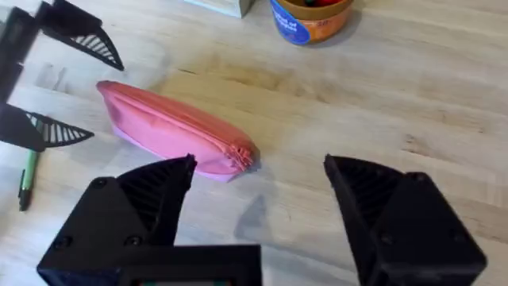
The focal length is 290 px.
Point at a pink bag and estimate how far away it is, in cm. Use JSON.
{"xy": [167, 126], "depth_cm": 36.0}
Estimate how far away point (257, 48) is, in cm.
49.2
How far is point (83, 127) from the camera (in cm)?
46.9
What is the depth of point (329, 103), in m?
0.453
